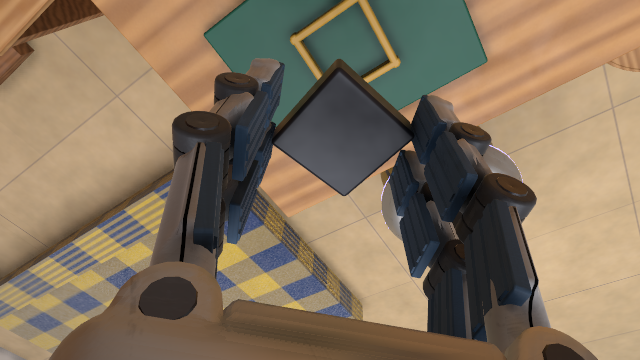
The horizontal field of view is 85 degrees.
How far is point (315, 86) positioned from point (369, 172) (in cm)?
4.5

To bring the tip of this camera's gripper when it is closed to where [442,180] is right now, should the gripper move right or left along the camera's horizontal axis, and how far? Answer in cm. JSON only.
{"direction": "right", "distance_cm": 3.1}

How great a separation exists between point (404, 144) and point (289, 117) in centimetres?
5.1

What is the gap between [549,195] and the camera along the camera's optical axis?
52.44 inches

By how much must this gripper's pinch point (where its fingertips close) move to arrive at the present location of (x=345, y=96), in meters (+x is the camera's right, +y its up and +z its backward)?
(0.001, 0.019, 0.008)

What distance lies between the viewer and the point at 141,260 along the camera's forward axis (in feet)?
4.811

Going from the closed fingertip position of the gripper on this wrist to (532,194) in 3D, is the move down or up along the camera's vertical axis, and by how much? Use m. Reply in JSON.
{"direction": "down", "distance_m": 0.018}

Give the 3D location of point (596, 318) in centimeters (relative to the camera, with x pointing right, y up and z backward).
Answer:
(136.1, -68.2, -173.6)

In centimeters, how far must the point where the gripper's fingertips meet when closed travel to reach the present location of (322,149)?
1.0

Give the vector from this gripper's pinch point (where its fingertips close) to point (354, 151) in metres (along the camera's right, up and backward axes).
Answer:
(0.006, -0.001, -0.006)

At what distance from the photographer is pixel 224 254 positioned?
1420 mm

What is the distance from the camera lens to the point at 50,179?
1.411 meters

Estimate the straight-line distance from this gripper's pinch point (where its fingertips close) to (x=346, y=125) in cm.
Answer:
0.9

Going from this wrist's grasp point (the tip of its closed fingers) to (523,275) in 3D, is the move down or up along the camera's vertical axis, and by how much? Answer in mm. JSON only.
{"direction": "down", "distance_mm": 33}

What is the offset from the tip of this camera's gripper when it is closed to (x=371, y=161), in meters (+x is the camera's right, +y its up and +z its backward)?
(0.014, -0.005, -0.008)

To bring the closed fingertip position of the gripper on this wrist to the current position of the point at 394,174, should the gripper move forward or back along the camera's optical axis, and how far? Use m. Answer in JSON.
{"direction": "forward", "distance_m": 0.021}

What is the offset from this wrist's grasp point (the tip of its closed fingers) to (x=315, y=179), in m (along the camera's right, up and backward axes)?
(-0.014, -0.013, -0.214)

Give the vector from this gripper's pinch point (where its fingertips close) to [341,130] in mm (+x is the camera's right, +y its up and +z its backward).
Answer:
(0, 7, 0)

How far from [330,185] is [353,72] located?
2.04 inches

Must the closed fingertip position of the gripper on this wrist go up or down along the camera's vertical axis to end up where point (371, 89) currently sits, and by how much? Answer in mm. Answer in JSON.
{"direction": "up", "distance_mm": 24}
